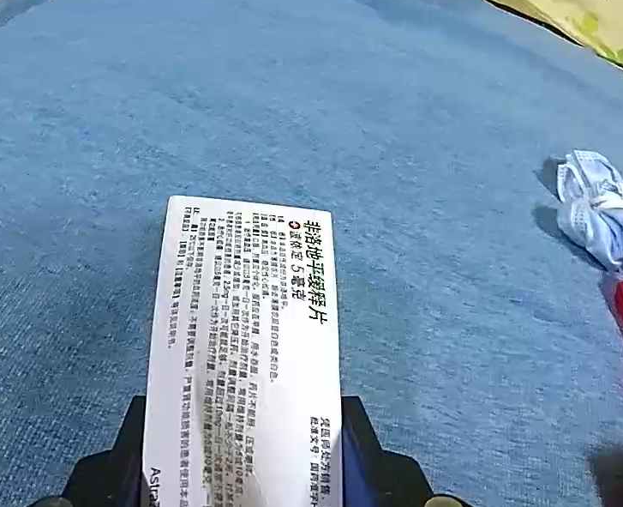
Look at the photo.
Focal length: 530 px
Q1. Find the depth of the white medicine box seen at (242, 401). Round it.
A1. 11 centimeters.

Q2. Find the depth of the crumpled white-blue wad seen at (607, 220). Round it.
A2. 22 centimeters.

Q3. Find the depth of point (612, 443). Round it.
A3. 16 centimeters.

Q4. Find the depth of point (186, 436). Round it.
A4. 10 centimeters.

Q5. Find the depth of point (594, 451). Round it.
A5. 16 centimeters.

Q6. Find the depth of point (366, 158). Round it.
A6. 24 centimeters.

